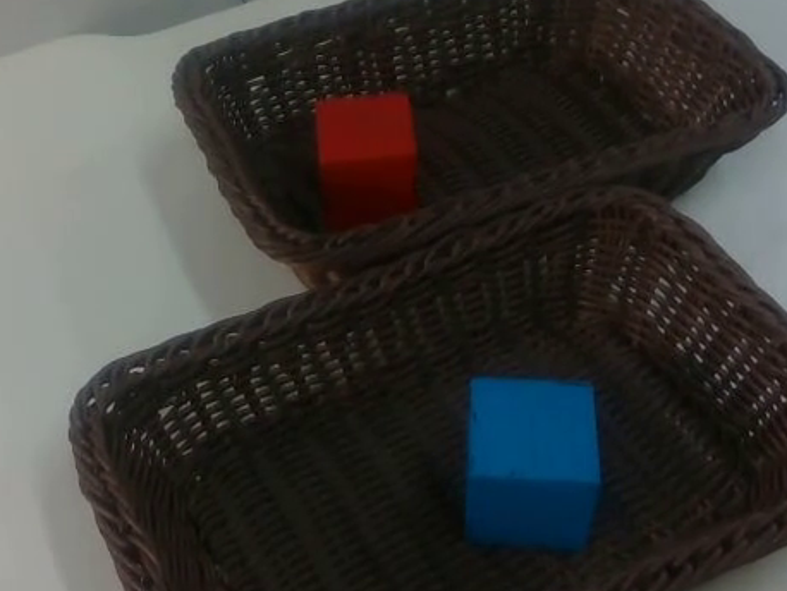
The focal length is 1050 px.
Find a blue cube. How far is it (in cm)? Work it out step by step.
Pixel: (531, 483)
Endpoints: (530, 547), (537, 381)
Size in the image = √((537 - 530)² + (547 - 381)²) = 166 px
True size ≈ 6.9 cm
Depth = focal length × true size / size in the image = 1050 × 6.9 / 166 = 43.6 cm
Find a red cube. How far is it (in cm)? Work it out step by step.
Pixel: (366, 148)
Endpoints: (320, 166), (416, 158)
Size in the image = √((416 - 320)² + (166 - 158)²) = 96 px
True size ≈ 4.8 cm
Depth = focal length × true size / size in the image = 1050 × 4.8 / 96 = 52.5 cm
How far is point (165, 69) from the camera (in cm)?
70.1
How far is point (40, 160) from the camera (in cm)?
64.6
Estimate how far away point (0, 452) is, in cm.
50.2
